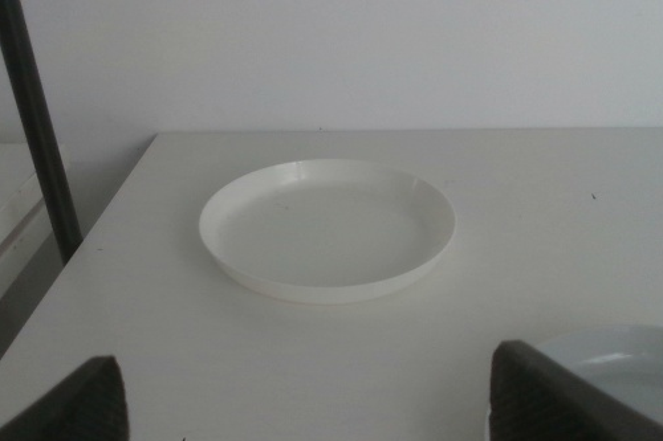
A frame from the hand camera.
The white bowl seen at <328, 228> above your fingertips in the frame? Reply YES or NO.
YES
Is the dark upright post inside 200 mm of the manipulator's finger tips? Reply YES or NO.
NO
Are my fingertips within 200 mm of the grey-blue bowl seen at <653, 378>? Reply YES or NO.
NO
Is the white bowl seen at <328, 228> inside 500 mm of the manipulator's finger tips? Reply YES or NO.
YES
